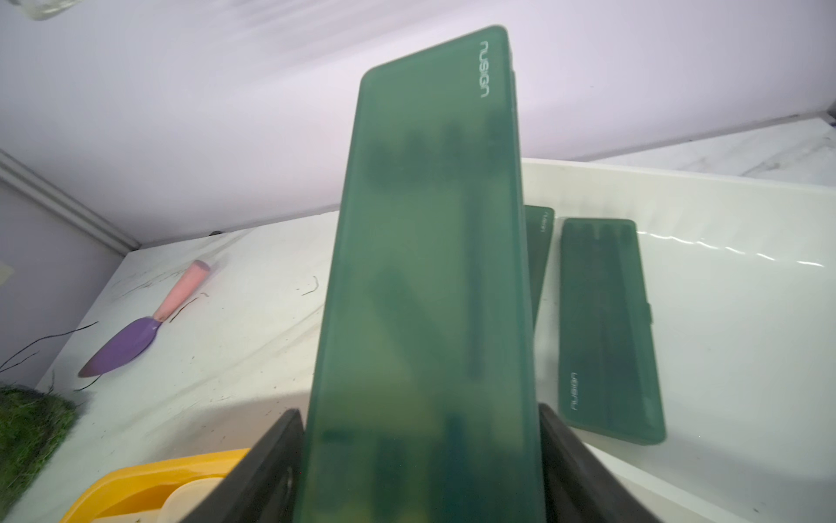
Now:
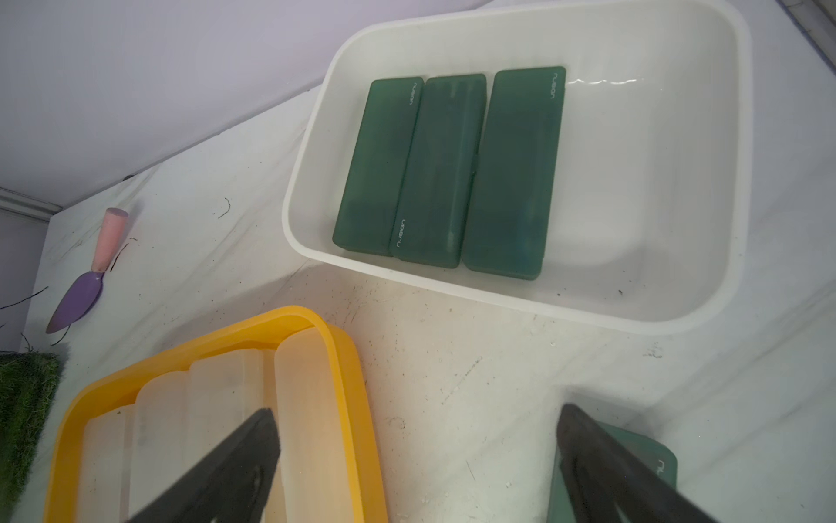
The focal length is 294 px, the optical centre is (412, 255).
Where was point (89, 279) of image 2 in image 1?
[145, 326]
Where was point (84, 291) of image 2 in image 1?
[134, 338]
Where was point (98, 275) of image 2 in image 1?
[156, 324]
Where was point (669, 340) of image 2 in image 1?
out of view
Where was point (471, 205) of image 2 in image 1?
[627, 358]
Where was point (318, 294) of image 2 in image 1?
hidden
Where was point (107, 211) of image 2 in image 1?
[194, 262]
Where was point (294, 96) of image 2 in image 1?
hidden
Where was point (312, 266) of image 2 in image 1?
hidden
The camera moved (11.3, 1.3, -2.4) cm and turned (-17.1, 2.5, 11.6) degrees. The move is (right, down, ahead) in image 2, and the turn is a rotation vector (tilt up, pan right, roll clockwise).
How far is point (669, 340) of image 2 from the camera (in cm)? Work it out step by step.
Same point in image 1: out of view, so can't triangulate
Depth by eye ≈ 23.0 cm
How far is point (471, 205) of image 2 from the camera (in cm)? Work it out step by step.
Same point in image 1: (627, 358)
Lens distortion: small
Without the rotation = (627, 358) rotated by (17.1, -2.5, -11.6) degrees = (608, 225)
Shift in x = 608 − 471 = 137 px
Pixels from centre = 608 − 412 = 196 px
Depth = (focal length × move right − pixels from centre × move ahead) / shift = (294 × 11.3 − 196 × (-2.4)) / 137 = (3322.2 − (-470.4)) / 137 = 3792.6 / 137 = 27.7 cm
